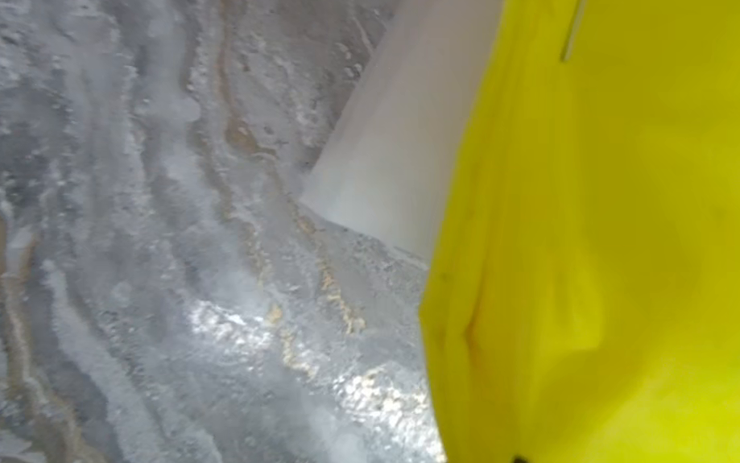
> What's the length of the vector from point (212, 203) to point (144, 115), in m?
0.028 meters
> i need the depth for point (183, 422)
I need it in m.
0.190 meters
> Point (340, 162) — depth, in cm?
15.9 centimeters
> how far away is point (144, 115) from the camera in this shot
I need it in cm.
16.0 centimeters
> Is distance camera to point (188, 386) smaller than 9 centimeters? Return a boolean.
false
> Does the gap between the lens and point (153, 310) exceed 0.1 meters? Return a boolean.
true
